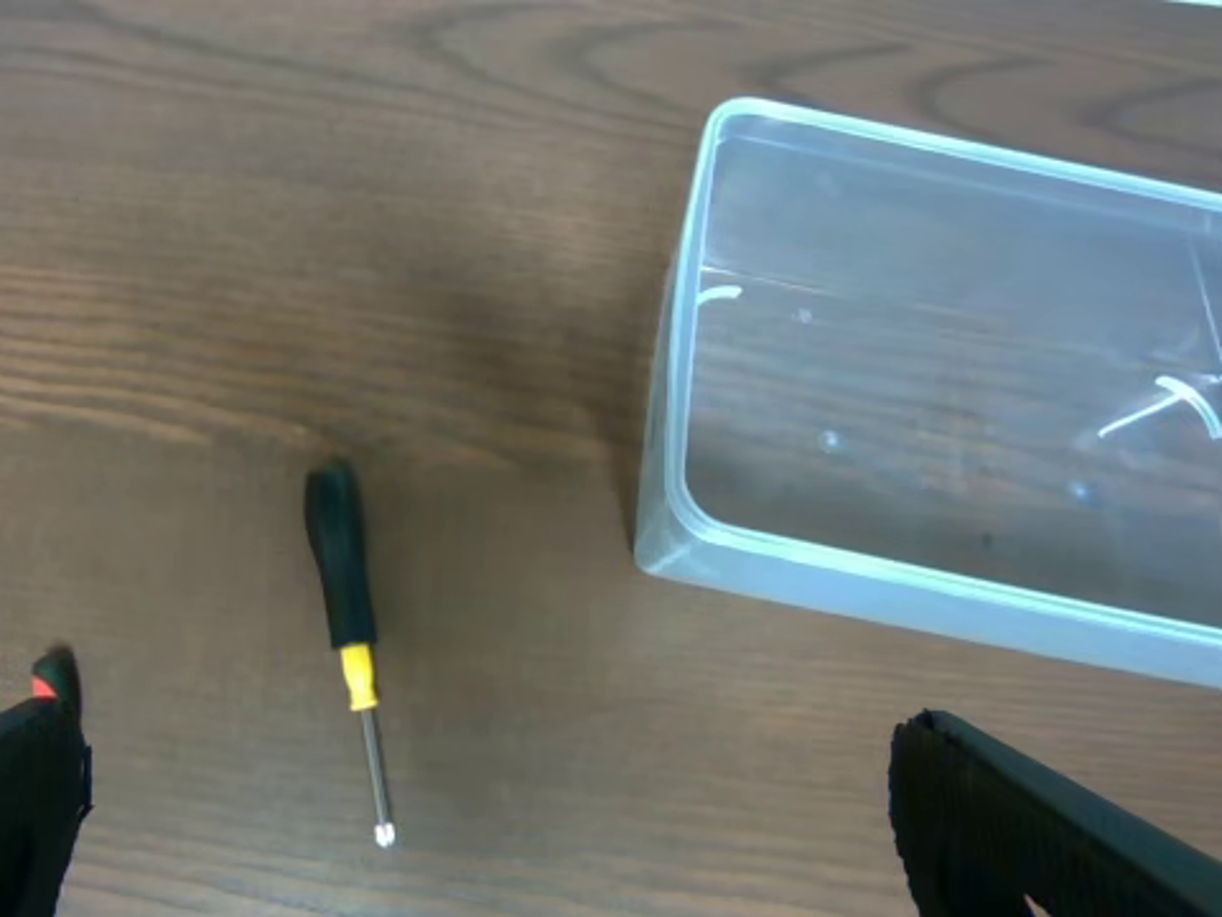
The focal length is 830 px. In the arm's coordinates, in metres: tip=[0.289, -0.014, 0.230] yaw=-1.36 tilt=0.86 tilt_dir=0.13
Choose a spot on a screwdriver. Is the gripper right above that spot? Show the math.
Screwdriver: at (329, 485)
Going straight down, the gripper lands at: (431, 793)
Gap right in the image: about -0.046 m
Gap up in the image: about 0.119 m
Image right, in the arm's axes = (cos(yaw), sin(yaw)) = (cos(-1.36), sin(-1.36)) = (0.209, -0.978)
Image up, in the arm's axes = (-sin(yaw), cos(yaw)) = (0.978, 0.209)
Move = gap right * image right + gap up * image up = -0.046 * (0.209, -0.978) + 0.119 * (0.978, 0.209) = (0.107, 0.070) m
New position = tip + move = (0.289, -0.014) + (0.107, 0.070) = (0.396, 0.056) m
Distance to move = sqrt(0.107^2 + 0.070^2) = 0.128 m
Lined up (within 0.02 m)? 0.128 >= 0.02, so no
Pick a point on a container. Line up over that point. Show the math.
Container: at (976, 431)
Going straight down, the gripper lands at: (431, 793)
Gap right in the image: about 0.251 m
Gap up in the image: about 0.160 m
Image right, in the arm's axes = (cos(yaw), sin(yaw)) = (cos(-1.36), sin(-1.36)) = (0.209, -0.978)
Image up, in the arm's axes = (-sin(yaw), cos(yaw)) = (0.978, 0.209)
Move = gap right * image right + gap up * image up = 0.251 * (0.209, -0.978) + 0.160 * (0.978, 0.209) = (0.209, -0.212) m
New position = tip + move = (0.289, -0.014) + (0.209, -0.212) = (0.498, -0.226) m
Distance to move = sqrt(0.209^2 + (-0.212)^2) = 0.298 m
Already lined up (within 0.02 m)? 0.298 >= 0.02, so no
